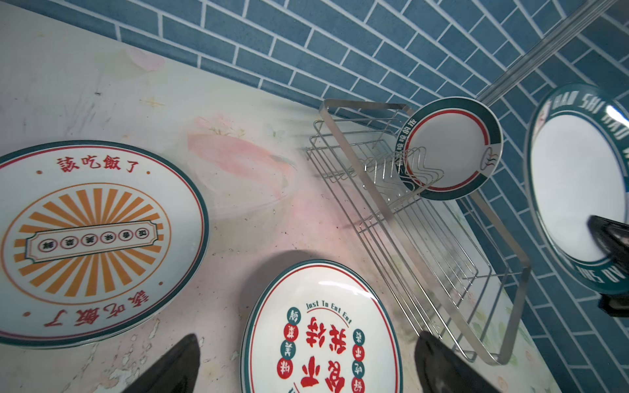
In the approach direction, what's the distance between the fingertips and the orange sunburst (cm)? Roughly is fine. Write numbers in words.
twelve centimetres

lateral offset of the orange sunburst from the gripper fingers (cm)? Roughly is fine. Write numbers in words.
left by twenty centimetres

